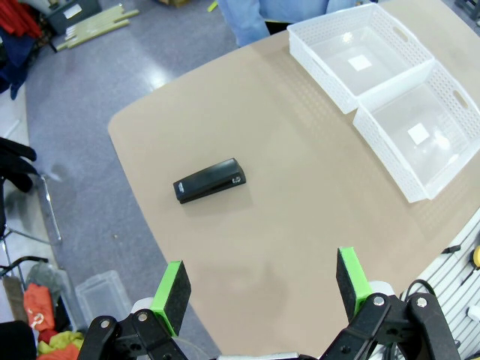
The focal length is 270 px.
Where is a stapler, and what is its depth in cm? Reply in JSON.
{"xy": [211, 181], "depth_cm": 43.0}
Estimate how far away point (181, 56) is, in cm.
174.2
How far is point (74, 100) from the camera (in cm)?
168.7
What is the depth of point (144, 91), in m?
1.666
